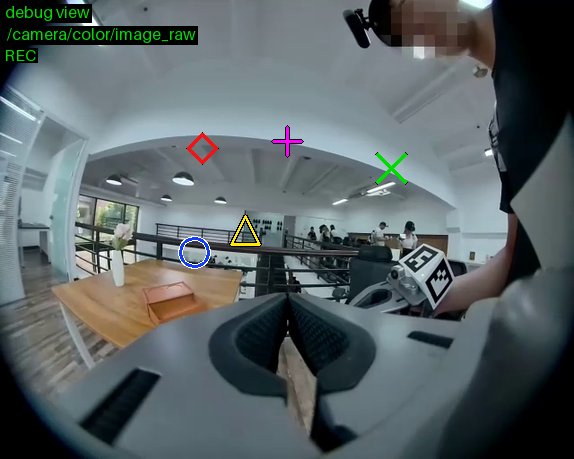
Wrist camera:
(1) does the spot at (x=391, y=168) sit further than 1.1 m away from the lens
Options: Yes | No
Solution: Yes
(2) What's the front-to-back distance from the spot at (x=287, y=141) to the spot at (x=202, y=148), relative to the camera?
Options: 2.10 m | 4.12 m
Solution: 2.10 m
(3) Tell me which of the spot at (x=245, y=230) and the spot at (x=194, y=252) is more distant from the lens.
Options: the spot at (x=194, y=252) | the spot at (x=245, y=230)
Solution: the spot at (x=245, y=230)
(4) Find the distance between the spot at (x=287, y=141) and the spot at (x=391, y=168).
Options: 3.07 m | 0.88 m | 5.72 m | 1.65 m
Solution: 1.65 m
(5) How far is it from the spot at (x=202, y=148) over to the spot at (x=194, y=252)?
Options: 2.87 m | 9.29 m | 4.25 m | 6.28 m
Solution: 4.25 m
